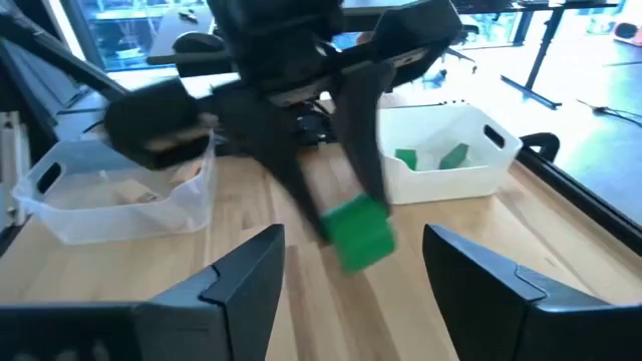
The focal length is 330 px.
Would moving the gripper 4 cm in its pointing direction leave it still before the green block at pixel column 357, row 226?
A) Yes
B) No

A) Yes

Does the extended centerline of the gripper come within 4.8 cm of the green block at pixel column 357, row 226?
A) No
B) Yes

B) Yes

